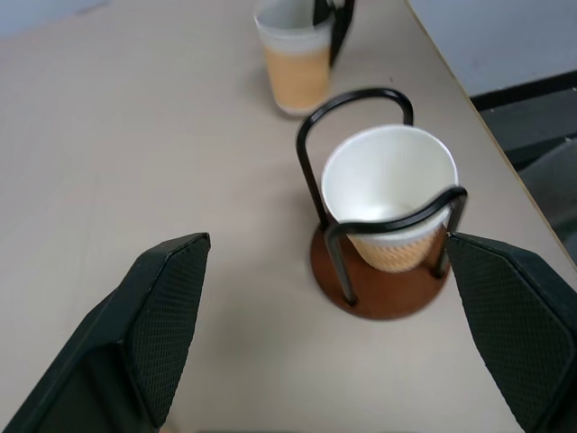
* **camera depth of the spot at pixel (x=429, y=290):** 26 cm
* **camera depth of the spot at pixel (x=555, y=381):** 6 cm
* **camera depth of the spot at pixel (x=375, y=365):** 25 cm
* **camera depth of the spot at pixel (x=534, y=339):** 7 cm
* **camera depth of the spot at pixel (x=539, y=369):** 7 cm
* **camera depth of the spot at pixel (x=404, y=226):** 16 cm
